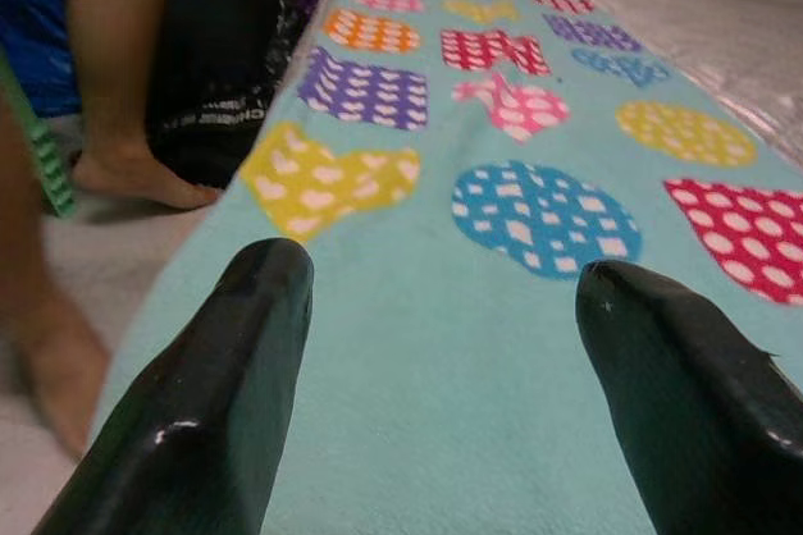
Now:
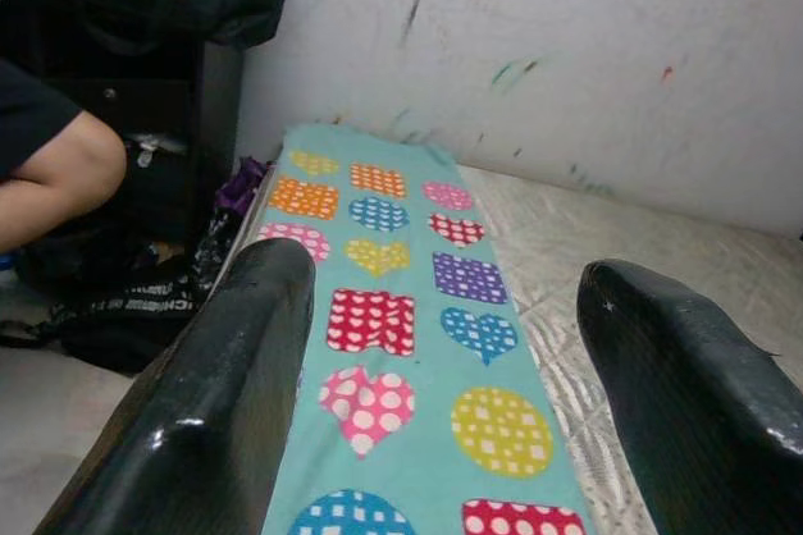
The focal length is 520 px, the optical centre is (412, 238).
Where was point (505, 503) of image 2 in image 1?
[715, 184]
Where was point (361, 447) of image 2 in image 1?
[517, 134]
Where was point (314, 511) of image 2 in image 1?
[480, 174]
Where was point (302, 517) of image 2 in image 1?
[468, 177]
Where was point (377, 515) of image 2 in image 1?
[559, 182]
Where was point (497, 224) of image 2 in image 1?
[606, 4]
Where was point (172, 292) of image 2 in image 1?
[245, 105]
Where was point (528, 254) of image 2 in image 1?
[651, 24]
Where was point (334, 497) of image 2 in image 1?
[500, 166]
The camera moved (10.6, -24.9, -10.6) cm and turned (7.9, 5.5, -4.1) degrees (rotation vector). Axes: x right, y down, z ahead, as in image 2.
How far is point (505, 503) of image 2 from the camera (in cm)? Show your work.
Same point in image 1: (715, 184)
Lens distortion: small
Without the rotation = (715, 184) rotated by (-7.9, -5.5, 4.1) degrees = (651, 276)
Disparity in y = 276 − 503 = -227 px
Pixels from centre = 276 − 238 = 38 px
Depth = (focal length × move down − pixels from centre × move ahead) ÷ disparity = (520 × (-24.9) − 38 × (-10.6)) ÷ (-227) = (-12948 − (-402.8)) ÷ (-227) = -12545.2 ÷ (-227) = 55.3 cm
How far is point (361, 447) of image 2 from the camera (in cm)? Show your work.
Same point in image 1: (517, 134)
Lens distortion: small
Without the rotation = (517, 134) rotated by (-7.9, -5.5, 4.1) degrees = (469, 214)
Disparity in y = 214 − 447 = -233 px
Pixels from centre = 214 − 238 = -24 px
Depth = (focal length × move down − pixels from centre × move ahead) ÷ disparity = (520 × (-24.9) − (-24) × (-10.6)) ÷ (-233) = (-12948 − 254.4) ÷ (-233) = -13202.4 ÷ (-233) = 56.7 cm
